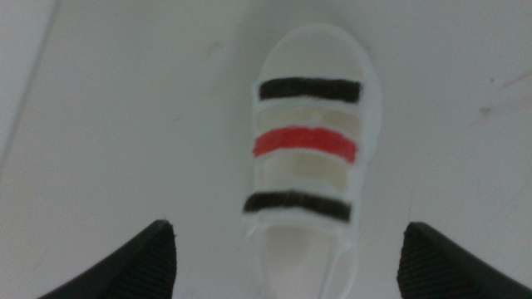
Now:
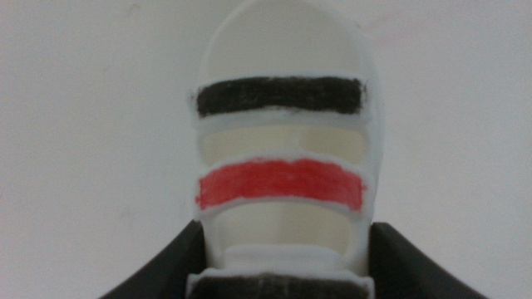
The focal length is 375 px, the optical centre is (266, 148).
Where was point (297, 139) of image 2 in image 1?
moved
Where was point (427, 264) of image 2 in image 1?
on the gripper
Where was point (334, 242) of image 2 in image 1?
moved
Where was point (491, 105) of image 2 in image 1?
out of view
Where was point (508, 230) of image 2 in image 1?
out of view
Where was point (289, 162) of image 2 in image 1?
moved
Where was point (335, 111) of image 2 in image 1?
moved
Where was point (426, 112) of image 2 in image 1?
out of view
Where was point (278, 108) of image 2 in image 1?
moved
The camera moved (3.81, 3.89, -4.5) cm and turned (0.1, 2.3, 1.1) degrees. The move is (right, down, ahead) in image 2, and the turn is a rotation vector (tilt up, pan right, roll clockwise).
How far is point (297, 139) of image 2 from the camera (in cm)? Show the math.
Match in image 1: it moved, so can't triangulate
Depth by eye ≈ 10.6 cm
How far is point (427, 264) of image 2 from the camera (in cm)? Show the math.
Match in image 1: it moves with the camera, so can't triangulate
Depth by eye ≈ 9.0 cm
